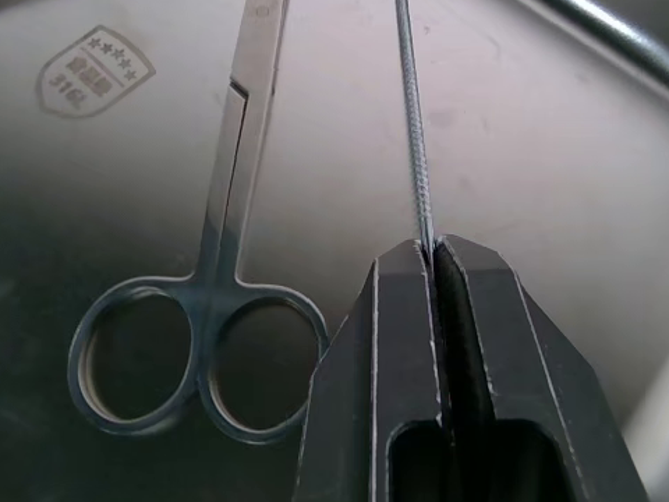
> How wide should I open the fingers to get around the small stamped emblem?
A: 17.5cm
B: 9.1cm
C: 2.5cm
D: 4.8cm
C
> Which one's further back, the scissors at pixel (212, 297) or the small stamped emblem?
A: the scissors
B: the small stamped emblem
B
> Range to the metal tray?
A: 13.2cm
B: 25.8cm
A
